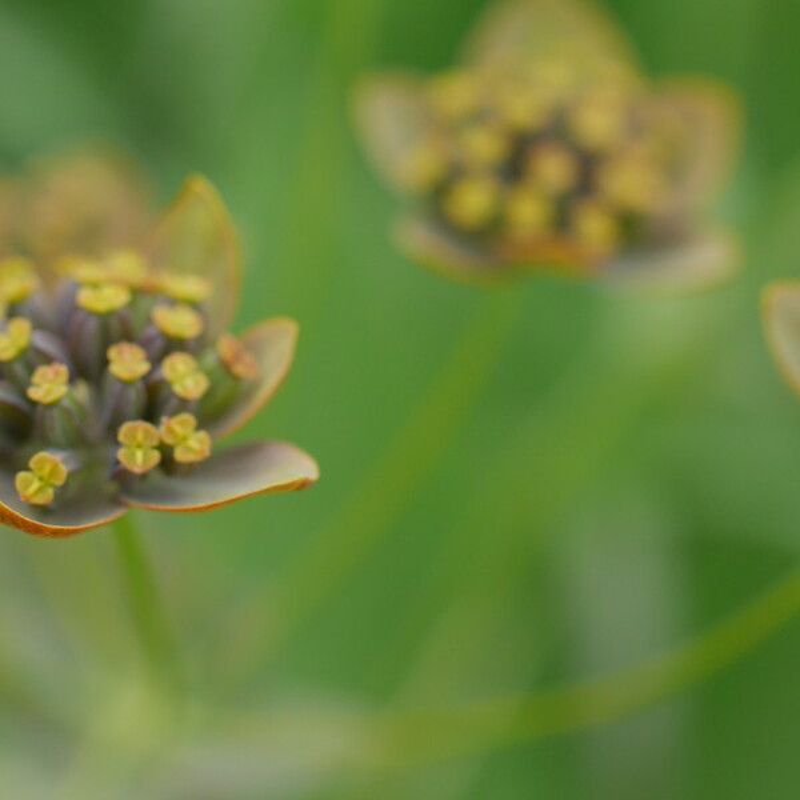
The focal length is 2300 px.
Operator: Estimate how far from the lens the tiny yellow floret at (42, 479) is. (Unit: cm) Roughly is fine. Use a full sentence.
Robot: The image puts the tiny yellow floret at (42, 479) at a depth of 6 centimetres.
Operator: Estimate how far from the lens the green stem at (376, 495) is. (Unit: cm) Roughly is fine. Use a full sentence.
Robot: The image puts the green stem at (376, 495) at a depth of 7 centimetres.
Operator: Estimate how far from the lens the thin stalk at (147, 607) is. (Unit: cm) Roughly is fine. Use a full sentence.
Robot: The image puts the thin stalk at (147, 607) at a depth of 6 centimetres.
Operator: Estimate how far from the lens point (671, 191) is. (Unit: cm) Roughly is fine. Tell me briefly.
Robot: The image puts point (671, 191) at a depth of 8 centimetres.
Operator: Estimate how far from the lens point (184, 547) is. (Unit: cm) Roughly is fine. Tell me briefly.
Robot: The image puts point (184, 547) at a depth of 8 centimetres.
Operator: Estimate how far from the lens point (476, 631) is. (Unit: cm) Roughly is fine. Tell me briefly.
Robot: The image puts point (476, 631) at a depth of 8 centimetres.
